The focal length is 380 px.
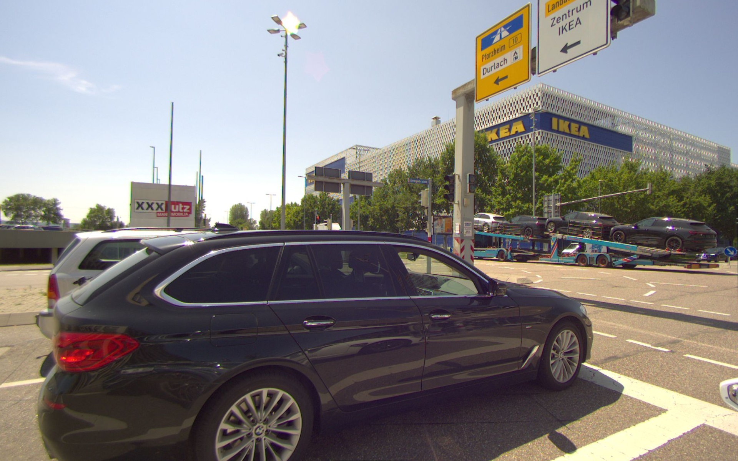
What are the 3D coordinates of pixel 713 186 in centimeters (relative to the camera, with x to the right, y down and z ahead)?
(6027, -789, 6679)

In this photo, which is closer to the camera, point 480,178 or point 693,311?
point 693,311

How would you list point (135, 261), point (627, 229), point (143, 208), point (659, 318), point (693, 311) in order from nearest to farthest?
1. point (135, 261)
2. point (659, 318)
3. point (693, 311)
4. point (627, 229)
5. point (143, 208)

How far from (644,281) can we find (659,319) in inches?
299

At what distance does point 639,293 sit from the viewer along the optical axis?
9.83 meters

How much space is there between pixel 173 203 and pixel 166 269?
3550 centimetres

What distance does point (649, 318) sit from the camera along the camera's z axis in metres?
6.74

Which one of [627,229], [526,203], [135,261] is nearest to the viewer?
[135,261]

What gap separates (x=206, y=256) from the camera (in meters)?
2.24

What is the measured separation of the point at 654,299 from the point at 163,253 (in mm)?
10578

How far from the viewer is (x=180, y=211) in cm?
3370

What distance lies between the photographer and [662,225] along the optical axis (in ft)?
63.8

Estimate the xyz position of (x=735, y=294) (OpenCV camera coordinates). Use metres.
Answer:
(9.55, 1.54, 9.95)

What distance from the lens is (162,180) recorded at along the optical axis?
33.1m

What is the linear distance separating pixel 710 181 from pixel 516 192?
43.0m

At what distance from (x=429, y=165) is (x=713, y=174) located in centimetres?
4951

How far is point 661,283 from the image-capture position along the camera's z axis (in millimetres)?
12112

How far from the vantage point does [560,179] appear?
47.3 metres

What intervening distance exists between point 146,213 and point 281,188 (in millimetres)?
16867

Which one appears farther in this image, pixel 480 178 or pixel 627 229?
pixel 480 178

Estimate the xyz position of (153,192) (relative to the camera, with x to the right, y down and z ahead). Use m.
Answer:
(-18.98, -3.42, 32.87)

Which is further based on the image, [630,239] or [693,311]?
[630,239]

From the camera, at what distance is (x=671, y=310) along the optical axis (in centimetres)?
751
